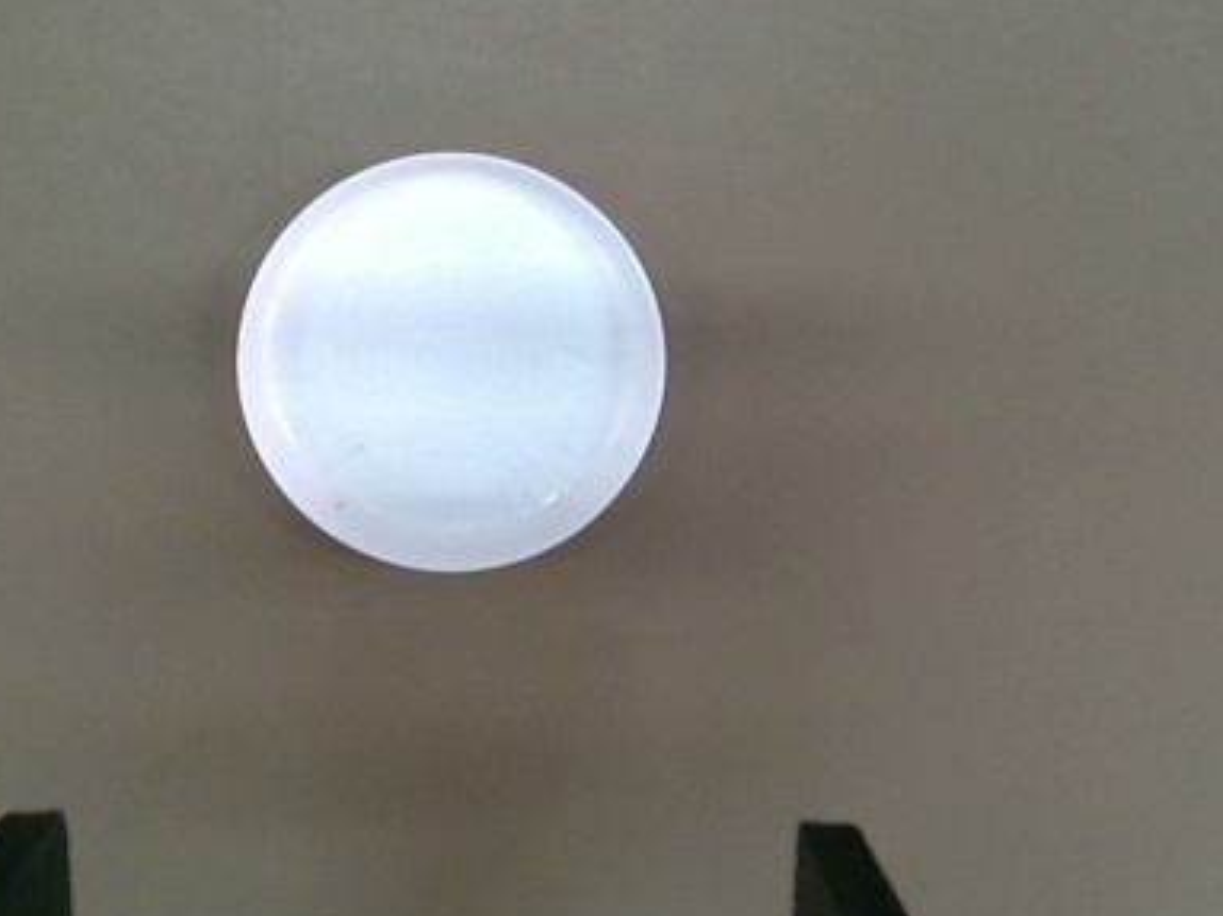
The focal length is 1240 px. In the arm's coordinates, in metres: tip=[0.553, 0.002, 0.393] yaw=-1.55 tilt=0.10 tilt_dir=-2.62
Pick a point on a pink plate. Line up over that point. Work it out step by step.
Pink plate: at (451, 359)
Going straight down, the gripper lands at: (446, 355)
Error right in the image: about 0.002 m
Error up in the image: about -0.002 m
Image right, in the arm's axes = (cos(yaw), sin(yaw)) = (cos(-1.55), sin(-1.55)) = (0.021, -1.000)
Image up, in the arm's axes = (-sin(yaw), cos(yaw)) = (1.000, 0.021)
Move = error right * image right + error up * image up = 0.002 * (0.021, -1.000) + (-0.002) * (1.000, 0.021) = (-0.002, -0.002) m
Target = tip + move = (0.553, 0.002) + (-0.002, -0.002) = (0.551, 0.000) m
Distance to move = sqrt((-0.002)^2 + (-0.002)^2) = 0.003 m
Lined up before moving (within 0.02 m)? 0.003 < 0.02, so yes
